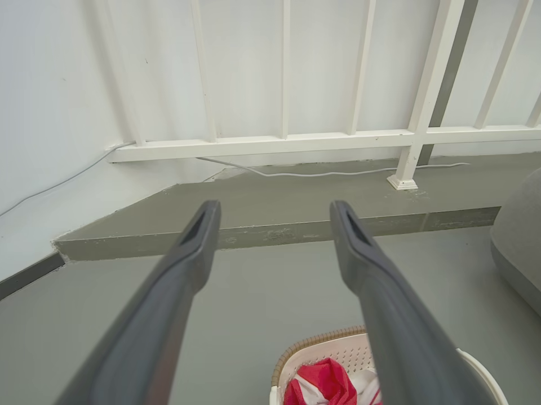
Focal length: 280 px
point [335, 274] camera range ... 67.7 cm
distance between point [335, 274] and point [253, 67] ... 65.6 cm
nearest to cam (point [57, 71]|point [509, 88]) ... point [57, 71]
